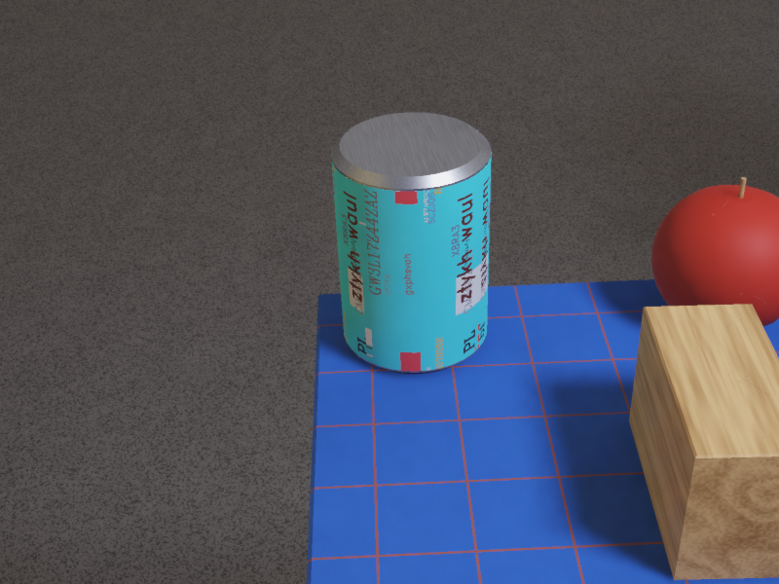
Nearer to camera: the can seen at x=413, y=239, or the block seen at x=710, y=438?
the block
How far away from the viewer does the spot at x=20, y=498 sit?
172.5 centimeters
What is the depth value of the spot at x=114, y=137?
282.0 centimeters
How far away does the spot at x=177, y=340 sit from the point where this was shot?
206.8 centimeters
